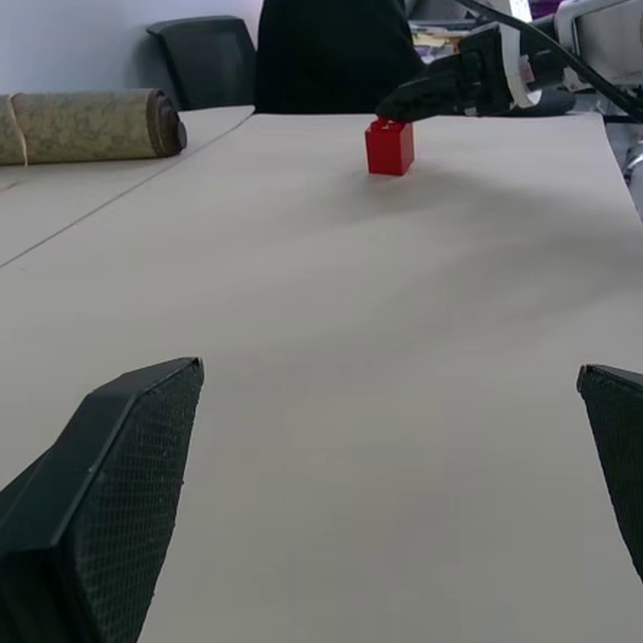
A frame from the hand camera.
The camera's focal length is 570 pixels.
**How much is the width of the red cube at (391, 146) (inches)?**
1.7

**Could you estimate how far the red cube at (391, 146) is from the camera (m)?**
0.493

